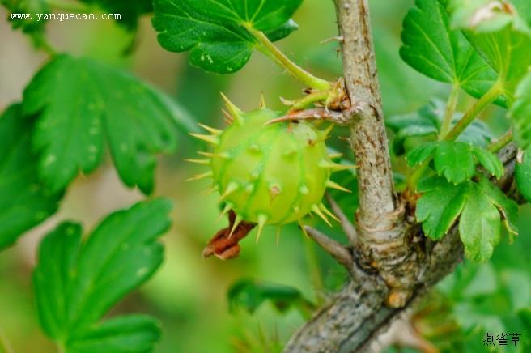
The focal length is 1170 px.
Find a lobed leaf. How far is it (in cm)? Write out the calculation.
Position in the image: (97, 120)
Edges: (24, 97), (175, 147)
Span in pixels = √((175 − 24)² + (147 − 97)²) = 159 px
Actual span ≈ 2.5 cm
Depth = focal length × actual span ÷ span in pixels = 1170 × 2.5 ÷ 159 = 18.4 cm
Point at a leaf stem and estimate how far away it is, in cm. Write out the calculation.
Position in the image: (287, 62)
Edges: (245, 27), (327, 90)
Span in pixels = √((327 − 245)² + (90 − 27)²) = 103 px
Actual span ≈ 1.2 cm
Depth = focal length × actual span ÷ span in pixels = 1170 × 1.2 ÷ 103 = 13.6 cm
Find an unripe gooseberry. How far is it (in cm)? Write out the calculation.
Position in the image: (269, 167)
Edges: (193, 133), (346, 190)
Span in pixels = √((346 − 193)² + (190 − 133)²) = 163 px
Actual span ≈ 1.8 cm
Depth = focal length × actual span ÷ span in pixels = 1170 × 1.8 ÷ 163 = 12.9 cm
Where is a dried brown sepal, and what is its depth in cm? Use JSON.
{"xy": [227, 240], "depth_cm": 13.9}
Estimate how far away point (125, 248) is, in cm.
17.6
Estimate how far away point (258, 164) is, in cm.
13.0
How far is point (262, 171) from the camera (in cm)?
12.9
